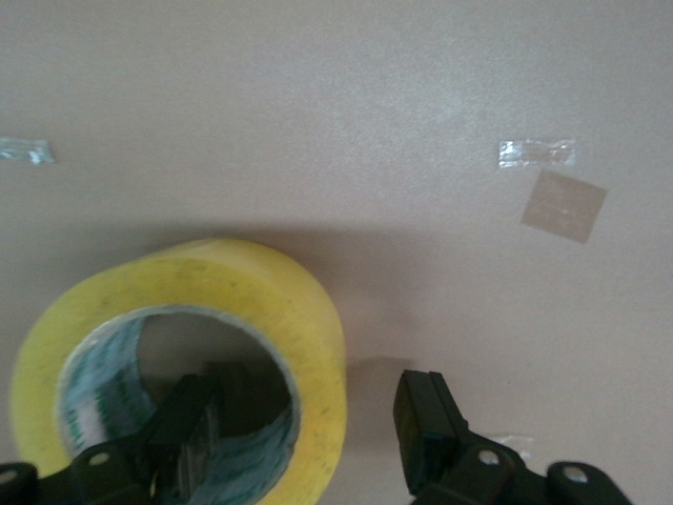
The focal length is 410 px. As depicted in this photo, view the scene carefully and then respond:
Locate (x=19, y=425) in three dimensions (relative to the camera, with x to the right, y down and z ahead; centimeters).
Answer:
(-10.2, 5.5, 12.9)

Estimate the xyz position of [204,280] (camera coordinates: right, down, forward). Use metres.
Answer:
(-0.040, 0.008, 0.121)

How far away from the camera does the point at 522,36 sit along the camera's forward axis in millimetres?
155

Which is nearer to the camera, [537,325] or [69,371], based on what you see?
[69,371]

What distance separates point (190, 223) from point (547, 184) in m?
0.15

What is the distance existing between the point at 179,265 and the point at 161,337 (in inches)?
2.77

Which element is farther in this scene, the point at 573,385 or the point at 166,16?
the point at 573,385

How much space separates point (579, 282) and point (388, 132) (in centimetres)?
10.3

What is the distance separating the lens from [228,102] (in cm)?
16.0

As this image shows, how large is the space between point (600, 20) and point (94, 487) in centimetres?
21.7

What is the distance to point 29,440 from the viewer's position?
0.13m

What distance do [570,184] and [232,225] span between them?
139 mm

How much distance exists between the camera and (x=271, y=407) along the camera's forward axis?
0.18 metres

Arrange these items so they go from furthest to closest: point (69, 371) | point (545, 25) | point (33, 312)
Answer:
point (33, 312)
point (545, 25)
point (69, 371)

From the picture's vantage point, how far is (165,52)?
0.516ft

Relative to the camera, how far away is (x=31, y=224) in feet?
0.55

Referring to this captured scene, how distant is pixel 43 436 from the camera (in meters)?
0.13

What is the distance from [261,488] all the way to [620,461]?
0.533 feet

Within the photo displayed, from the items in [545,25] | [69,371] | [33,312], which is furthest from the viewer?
[33,312]

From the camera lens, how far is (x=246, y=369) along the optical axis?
17.9 cm

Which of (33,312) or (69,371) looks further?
(33,312)

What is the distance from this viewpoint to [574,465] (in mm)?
97

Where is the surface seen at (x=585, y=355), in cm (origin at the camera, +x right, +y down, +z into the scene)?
(10.7, 4.4, 17.6)
